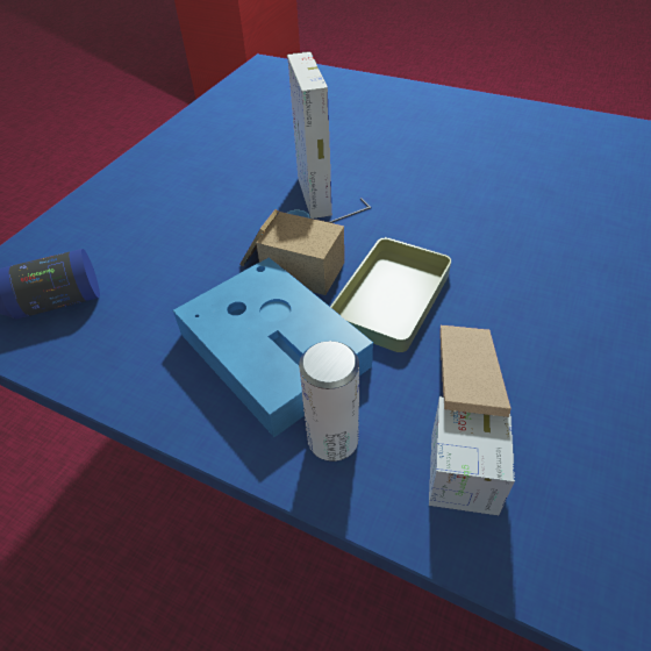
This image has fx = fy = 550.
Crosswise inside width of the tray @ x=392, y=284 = 0.101 m
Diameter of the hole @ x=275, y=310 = 0.038 m
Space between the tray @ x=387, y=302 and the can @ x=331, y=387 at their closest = 0.113 m
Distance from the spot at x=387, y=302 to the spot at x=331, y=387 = 0.268 m
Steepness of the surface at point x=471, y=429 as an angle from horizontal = 0°
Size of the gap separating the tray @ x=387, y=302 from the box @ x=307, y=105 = 0.111 m
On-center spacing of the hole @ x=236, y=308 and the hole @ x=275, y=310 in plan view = 0.047 m
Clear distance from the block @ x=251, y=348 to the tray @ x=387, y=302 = 0.005 m
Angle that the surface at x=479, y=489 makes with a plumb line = 0°
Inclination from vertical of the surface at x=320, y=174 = 0°
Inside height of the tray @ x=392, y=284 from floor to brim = 0.022 m
